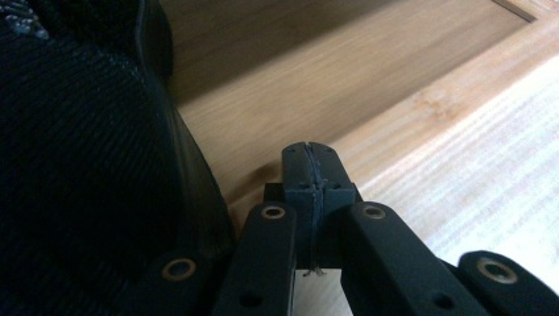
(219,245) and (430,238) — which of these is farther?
(430,238)

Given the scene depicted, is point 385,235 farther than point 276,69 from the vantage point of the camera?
No

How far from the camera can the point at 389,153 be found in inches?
5.03

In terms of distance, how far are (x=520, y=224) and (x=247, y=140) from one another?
0.12 meters

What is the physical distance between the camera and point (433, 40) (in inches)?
6.20

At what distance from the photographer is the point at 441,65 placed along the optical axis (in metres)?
0.15

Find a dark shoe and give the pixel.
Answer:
(79, 163)

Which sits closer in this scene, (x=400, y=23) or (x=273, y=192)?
(x=273, y=192)

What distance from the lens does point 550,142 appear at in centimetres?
12.9

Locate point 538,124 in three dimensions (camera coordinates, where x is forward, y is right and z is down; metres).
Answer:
(0.134, 0.122, -0.016)

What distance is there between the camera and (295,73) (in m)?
0.15

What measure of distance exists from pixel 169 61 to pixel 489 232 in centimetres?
16.9

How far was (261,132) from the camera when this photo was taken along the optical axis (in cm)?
13.6

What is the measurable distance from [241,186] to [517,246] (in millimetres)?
111

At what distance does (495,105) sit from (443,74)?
2.9cm

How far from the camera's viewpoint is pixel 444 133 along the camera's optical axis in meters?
0.13

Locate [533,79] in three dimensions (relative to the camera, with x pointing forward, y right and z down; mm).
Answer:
(146, 131, -41)

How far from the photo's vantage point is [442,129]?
134mm
